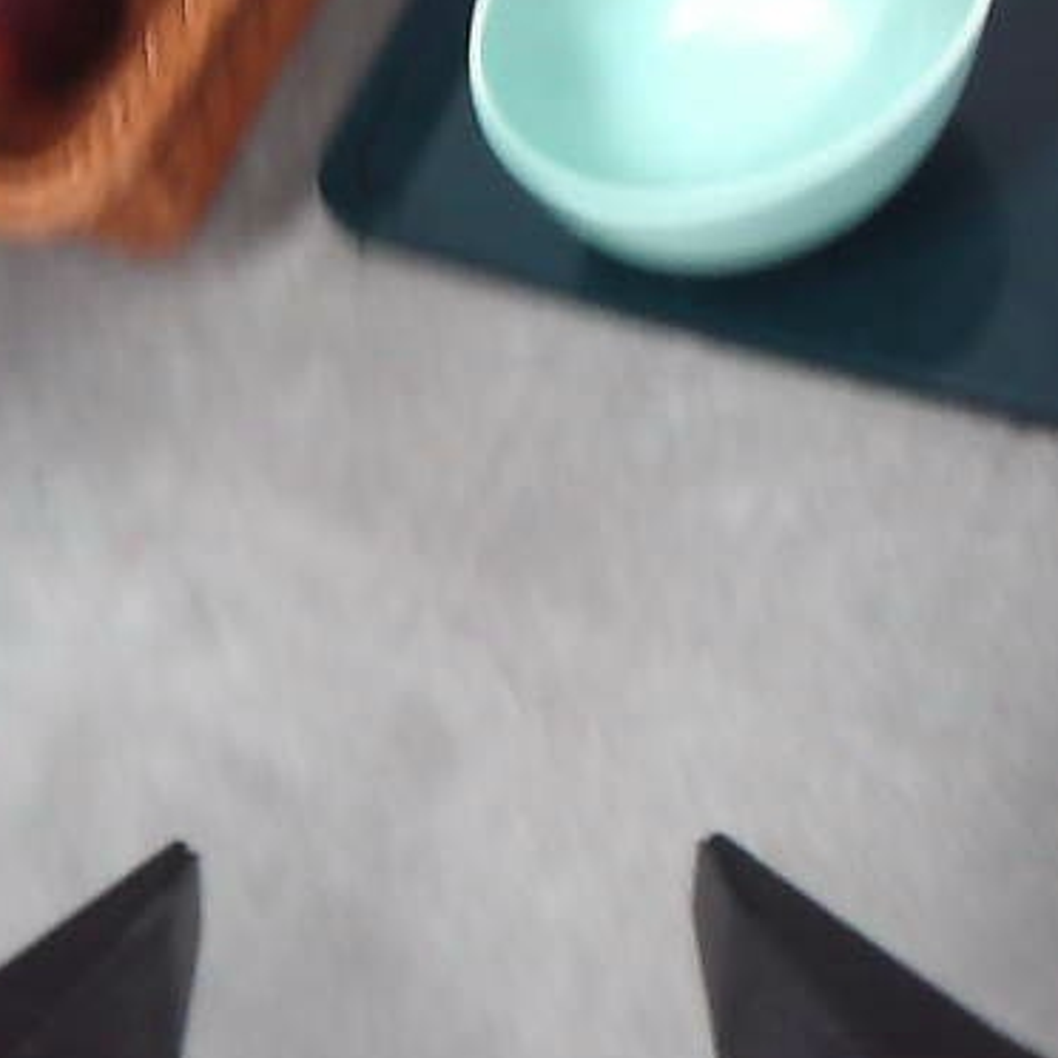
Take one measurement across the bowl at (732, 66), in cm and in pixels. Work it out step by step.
Physical size ≈ 11.2 cm
Edges: (470, 85), (965, 85)
Size in the image = 965 − 470 = 495 px
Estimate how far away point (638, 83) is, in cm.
35.5
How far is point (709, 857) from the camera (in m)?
0.12
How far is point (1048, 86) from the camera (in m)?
0.32
